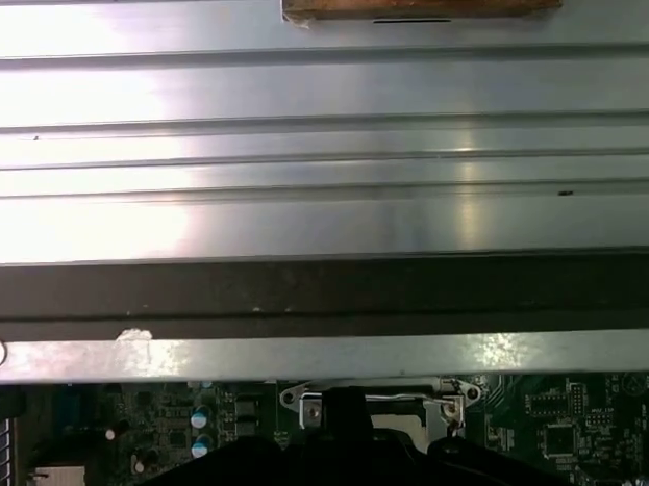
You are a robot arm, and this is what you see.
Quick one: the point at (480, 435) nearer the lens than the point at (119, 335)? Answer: no
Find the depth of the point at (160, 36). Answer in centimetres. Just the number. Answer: 23.6
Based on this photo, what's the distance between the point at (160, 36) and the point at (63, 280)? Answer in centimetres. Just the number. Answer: 22.0
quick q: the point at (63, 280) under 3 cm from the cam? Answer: no
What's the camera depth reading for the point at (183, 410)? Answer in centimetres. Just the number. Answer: 21.0
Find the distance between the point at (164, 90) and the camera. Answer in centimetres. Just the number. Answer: 23.8
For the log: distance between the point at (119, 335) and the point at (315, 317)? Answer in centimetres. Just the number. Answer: 3.1
